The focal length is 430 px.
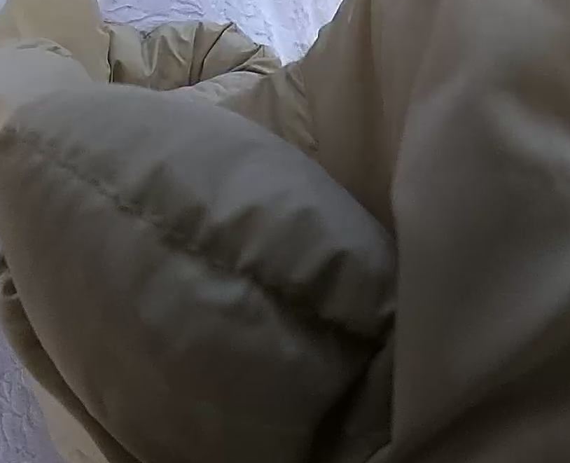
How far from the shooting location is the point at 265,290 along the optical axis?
6.9 centimetres

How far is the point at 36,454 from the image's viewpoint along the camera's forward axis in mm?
177

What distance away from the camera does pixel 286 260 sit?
0.069 meters

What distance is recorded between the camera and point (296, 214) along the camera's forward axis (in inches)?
2.80

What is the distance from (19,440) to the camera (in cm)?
17.4

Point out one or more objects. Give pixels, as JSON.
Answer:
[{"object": "beige quilted puffer jacket", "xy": [444, 227]}]
